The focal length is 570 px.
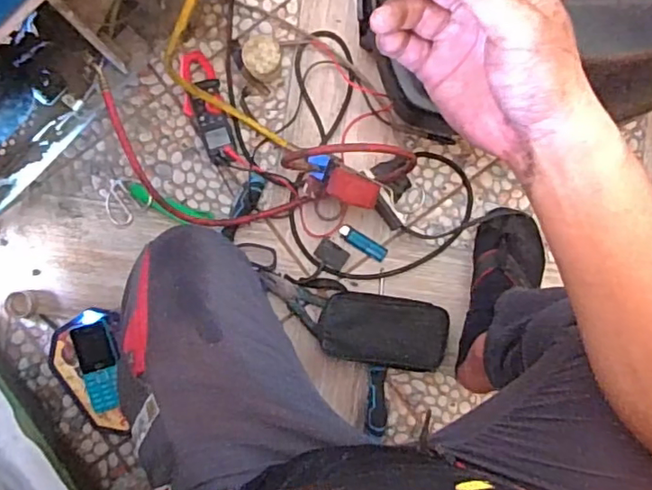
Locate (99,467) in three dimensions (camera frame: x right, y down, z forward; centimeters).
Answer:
(-34.8, 34.1, 87.2)

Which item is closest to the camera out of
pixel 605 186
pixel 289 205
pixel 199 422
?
pixel 605 186

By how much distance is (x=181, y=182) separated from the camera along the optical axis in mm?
887

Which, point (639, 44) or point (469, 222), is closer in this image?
point (639, 44)

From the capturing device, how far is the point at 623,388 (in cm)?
35.4

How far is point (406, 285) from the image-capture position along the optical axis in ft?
2.891

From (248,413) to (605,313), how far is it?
36.4cm

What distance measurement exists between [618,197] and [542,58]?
3.64 inches

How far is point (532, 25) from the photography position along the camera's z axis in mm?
287

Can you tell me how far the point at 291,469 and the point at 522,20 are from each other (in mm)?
399

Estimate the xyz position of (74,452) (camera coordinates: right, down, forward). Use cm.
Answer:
(-38.6, 31.8, 87.1)

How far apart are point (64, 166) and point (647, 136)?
0.912 m

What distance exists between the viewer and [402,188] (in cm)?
86.7

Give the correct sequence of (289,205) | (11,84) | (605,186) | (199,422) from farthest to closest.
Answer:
(289,205)
(11,84)
(199,422)
(605,186)

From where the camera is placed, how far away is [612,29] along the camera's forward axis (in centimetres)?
63.1

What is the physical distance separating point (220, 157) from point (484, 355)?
0.476 m

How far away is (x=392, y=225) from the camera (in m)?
0.859

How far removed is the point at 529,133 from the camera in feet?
1.061

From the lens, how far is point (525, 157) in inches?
13.31

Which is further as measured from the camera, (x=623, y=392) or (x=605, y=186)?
(x=623, y=392)

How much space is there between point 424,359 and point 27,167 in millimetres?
627

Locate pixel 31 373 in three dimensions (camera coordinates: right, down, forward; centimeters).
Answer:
(-45.6, 19.9, 87.9)

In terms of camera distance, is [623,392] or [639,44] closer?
[623,392]
